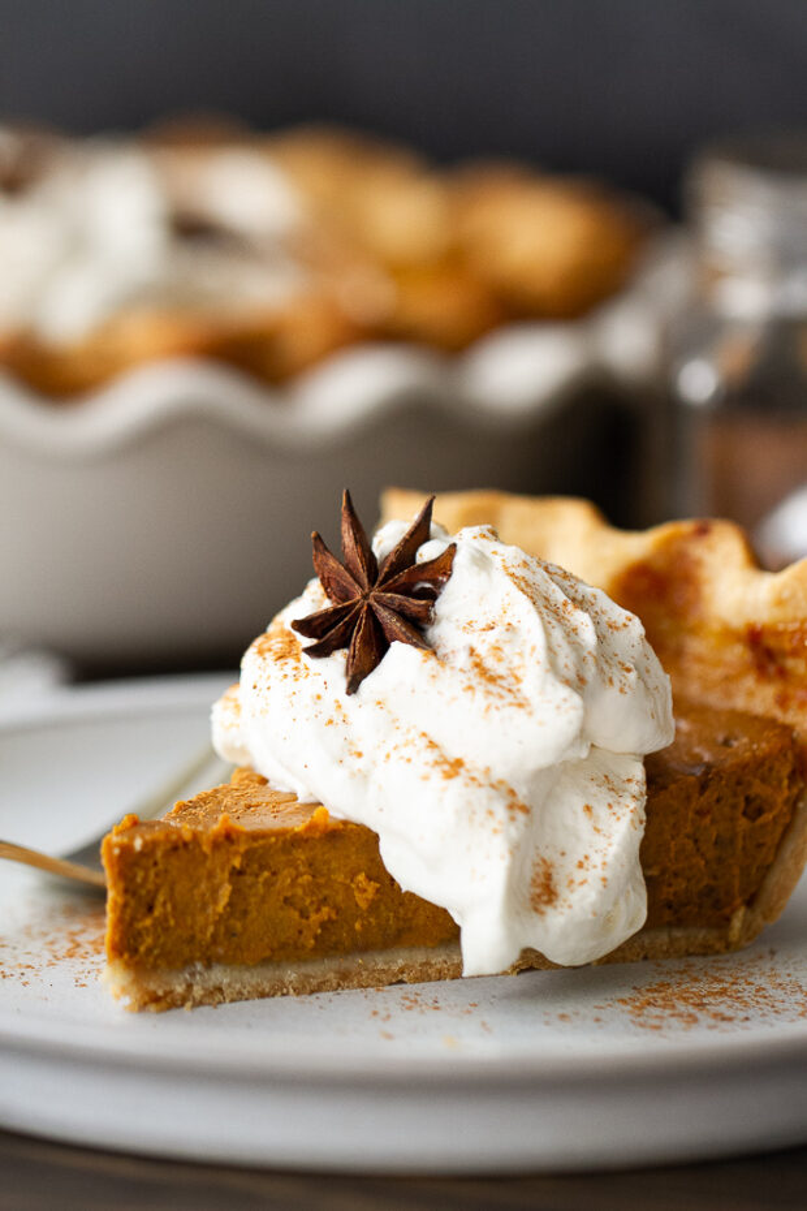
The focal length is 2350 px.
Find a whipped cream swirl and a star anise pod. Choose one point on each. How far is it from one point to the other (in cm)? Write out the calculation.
Whipped cream swirl: at (479, 749), depth ≈ 32.1 cm
Star anise pod: at (375, 595), depth ≈ 33.6 cm
Difference across the image ≈ 2.5 cm
Depth difference = 33.6 - 32.1 = 1.5 cm
Distance = √(difference across the image² + depth difference²) = √(2.5² + 1.5²) = 2.9 cm
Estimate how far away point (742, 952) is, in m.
0.346
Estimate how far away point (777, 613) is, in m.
0.358
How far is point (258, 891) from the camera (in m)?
0.330
